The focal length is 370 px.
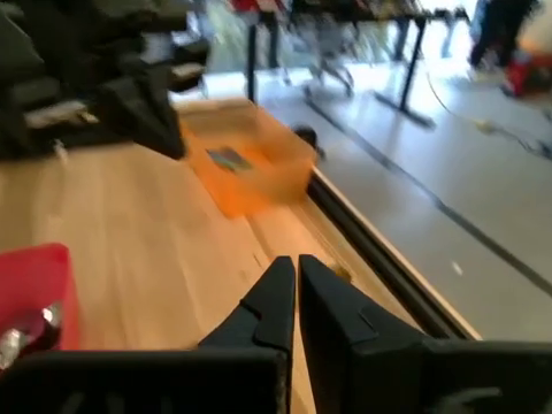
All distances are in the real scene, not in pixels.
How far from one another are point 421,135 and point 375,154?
1.794 feet

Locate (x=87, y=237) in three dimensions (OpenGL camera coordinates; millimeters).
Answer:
(-209, -34, -405)

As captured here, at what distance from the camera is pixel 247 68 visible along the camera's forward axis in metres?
2.540

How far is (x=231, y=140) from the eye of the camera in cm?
58.9

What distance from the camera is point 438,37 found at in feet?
13.500

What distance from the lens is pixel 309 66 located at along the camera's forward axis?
3.470 m

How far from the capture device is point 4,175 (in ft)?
1.628

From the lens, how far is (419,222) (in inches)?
78.53

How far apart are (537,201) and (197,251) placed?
7.961 feet

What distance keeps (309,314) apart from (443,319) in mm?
289

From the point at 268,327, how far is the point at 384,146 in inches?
110.01

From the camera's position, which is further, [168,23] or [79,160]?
[168,23]

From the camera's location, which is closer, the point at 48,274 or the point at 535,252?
the point at 48,274

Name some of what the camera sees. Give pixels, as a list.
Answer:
- orange bin (247, 167)

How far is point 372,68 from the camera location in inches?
144.76

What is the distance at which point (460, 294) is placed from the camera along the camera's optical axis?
159.7 centimetres

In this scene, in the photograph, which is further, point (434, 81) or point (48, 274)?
point (434, 81)

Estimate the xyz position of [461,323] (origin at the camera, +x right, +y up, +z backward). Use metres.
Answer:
(0.158, -0.100, -0.324)
